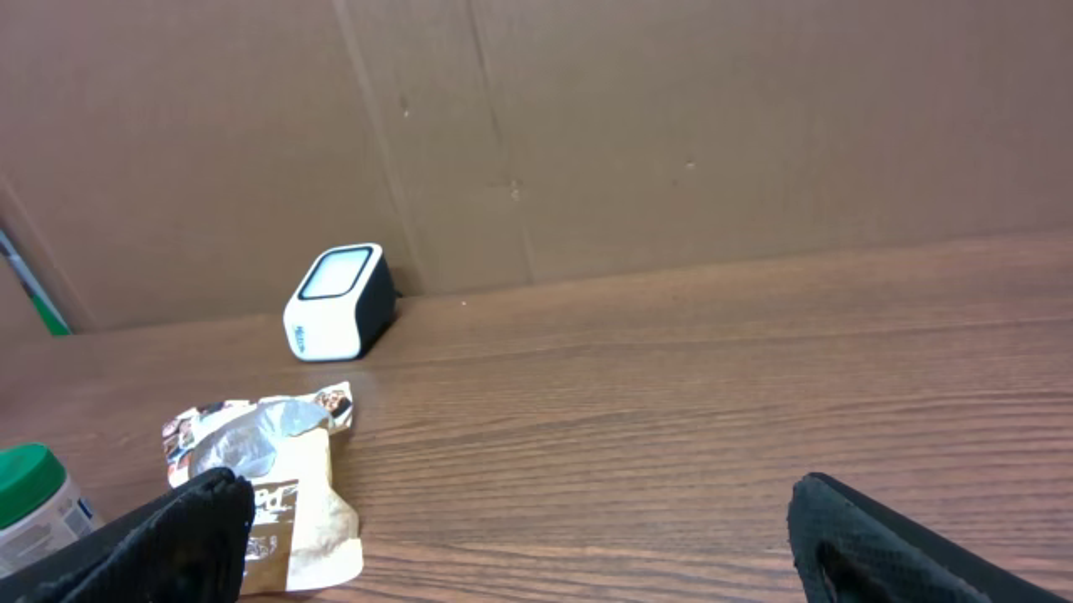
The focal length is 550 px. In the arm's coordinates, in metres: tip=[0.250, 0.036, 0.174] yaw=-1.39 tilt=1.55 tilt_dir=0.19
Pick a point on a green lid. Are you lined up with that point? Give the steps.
Green lid: pixel (31, 469)
Spot straight below the gripper: below the picture
Error right in the picture ≈ -0.351 m
Error up in the picture ≈ 0.190 m
Picture right, in the arm's axes = (cos(yaw), sin(yaw)) = (cos(-1.39), sin(-1.39)) = (0.180, -0.984)
Picture up, in the arm's axes = (-sin(yaw), cos(yaw)) = (0.984, 0.180)
Move = error right * picture right + error up * picture up = -0.351 * (0.180, -0.984) + 0.190 * (0.984, 0.180) = (0.124, 0.380) m
New position = tip + move = (0.250, 0.036) + (0.124, 0.380) = (0.374, 0.416) m
Length of the move = sqrt(0.124^2 + 0.380^2) = 0.400 m
Lined up (within 0.02 m)? 0.400 >= 0.02, so no
